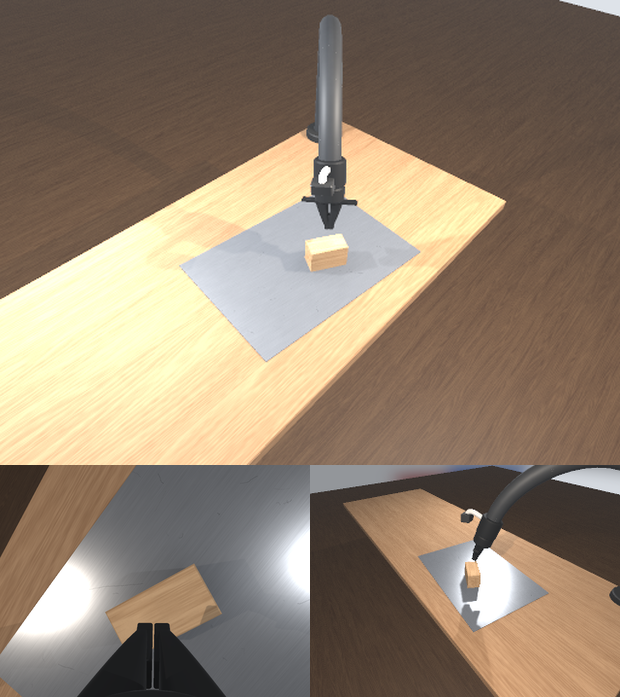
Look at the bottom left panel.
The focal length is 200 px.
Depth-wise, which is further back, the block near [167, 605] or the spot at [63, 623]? The spot at [63, 623]
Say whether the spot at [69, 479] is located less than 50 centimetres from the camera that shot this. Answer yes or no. Yes
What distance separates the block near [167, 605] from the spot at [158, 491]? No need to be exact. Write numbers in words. Thirteen centimetres
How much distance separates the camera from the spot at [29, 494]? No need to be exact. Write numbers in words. Ninety-six centimetres
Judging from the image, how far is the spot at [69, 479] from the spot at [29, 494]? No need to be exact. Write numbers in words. Ninety-four centimetres
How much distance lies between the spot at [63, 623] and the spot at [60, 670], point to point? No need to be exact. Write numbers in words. Five centimetres
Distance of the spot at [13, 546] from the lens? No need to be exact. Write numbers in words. Twenty-three centimetres
